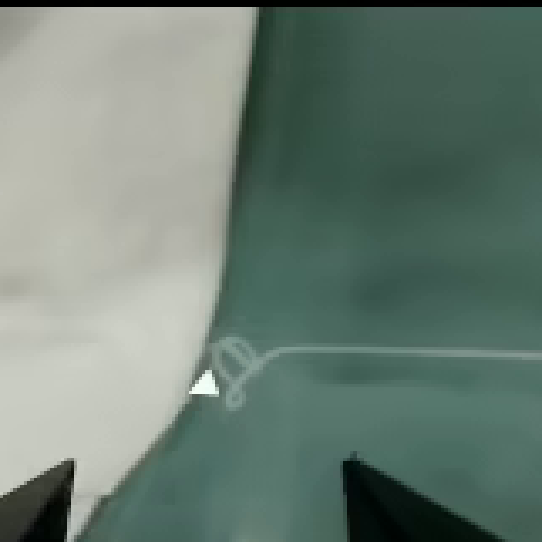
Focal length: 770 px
[request] How big is the depth gap between the surface at (75,392) and the surface at (274,82)?
A. 7 cm
B. 1 cm
C. 4 cm
D. 2 cm
[reply] A
[request] How far into the scene is the surface at (348,69), counting from the camera?
A. 9 cm
B. 16 cm
[reply] B
[request] Please tell me the depth of the surface at (170,69) as seen from the camera.
A. 11 cm
B. 17 cm
[reply] B
[request] Which is the far one, the surface at (409,536) or the surface at (368,227)?
A. the surface at (409,536)
B. the surface at (368,227)
[reply] B
[request] How far is the surface at (223,28) from where the picture was taken?
A. 16 cm
B. 25 cm
[reply] A
